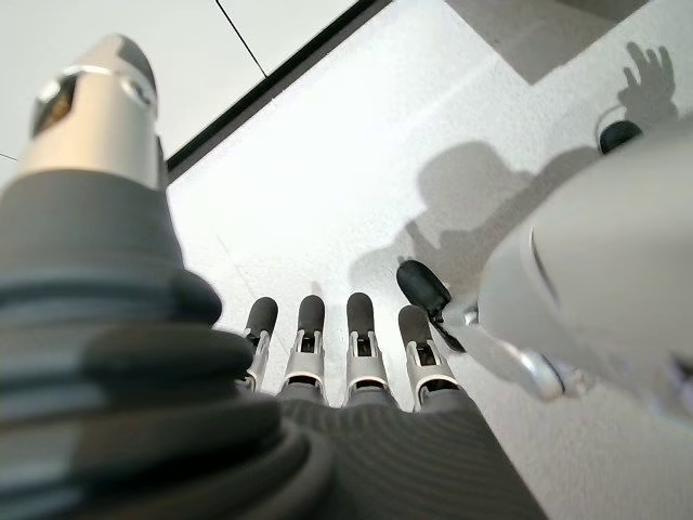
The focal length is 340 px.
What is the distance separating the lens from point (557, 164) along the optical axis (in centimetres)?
64.1

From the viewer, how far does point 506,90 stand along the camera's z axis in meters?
0.67

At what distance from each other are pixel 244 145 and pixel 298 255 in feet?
0.91

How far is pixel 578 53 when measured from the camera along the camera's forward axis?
2.134ft

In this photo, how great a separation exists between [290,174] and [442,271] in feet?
1.22

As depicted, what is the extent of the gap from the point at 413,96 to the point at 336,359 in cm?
55.5

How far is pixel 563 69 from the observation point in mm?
652

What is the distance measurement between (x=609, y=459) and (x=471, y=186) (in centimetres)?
53.0

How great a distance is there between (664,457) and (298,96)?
0.95 metres

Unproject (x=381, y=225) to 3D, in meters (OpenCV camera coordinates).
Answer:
(0.120, -0.030, 0.691)

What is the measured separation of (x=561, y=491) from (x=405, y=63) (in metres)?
0.85

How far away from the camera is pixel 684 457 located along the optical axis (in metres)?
0.58

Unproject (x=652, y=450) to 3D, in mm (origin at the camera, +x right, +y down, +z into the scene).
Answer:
(563, 358, 591)

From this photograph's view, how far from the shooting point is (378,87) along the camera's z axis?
2.355 feet

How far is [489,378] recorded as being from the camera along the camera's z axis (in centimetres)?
64.1

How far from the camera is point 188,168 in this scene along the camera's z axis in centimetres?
77.2

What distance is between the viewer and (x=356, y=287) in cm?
69.0

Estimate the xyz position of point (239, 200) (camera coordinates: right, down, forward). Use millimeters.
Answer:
(-184, -88, 747)
